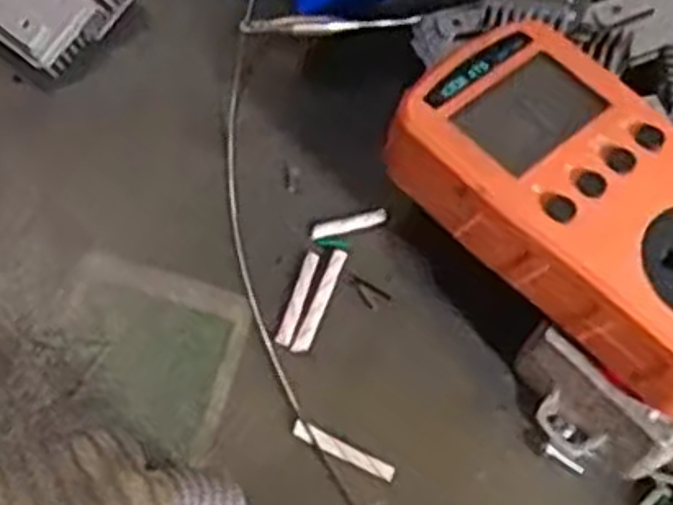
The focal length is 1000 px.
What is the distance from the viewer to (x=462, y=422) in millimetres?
332

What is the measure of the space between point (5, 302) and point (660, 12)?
268 mm

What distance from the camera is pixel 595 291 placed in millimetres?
292

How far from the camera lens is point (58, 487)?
0.774 feet

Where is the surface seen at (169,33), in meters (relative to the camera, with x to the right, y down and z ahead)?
(-0.065, -0.085, 0.383)

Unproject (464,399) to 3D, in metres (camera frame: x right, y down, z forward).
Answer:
(0.041, 0.048, 0.336)

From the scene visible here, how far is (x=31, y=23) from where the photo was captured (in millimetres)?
359

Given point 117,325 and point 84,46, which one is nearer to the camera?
point 117,325

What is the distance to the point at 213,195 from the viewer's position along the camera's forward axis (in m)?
0.36

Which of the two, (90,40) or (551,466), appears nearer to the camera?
(551,466)

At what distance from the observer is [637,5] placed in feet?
1.32

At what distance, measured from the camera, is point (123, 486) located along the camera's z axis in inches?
9.55

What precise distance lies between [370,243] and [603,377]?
9.1cm

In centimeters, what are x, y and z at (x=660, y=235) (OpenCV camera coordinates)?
(9.1, -0.5, 30.0)

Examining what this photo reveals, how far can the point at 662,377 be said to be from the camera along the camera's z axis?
0.29 m

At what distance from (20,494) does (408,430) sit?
5.41 inches

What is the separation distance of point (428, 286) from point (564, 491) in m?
0.08

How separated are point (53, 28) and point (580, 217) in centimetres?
19.9

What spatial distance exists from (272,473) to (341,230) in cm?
9.3

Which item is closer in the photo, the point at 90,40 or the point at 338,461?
the point at 338,461

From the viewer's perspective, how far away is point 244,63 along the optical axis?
383 millimetres
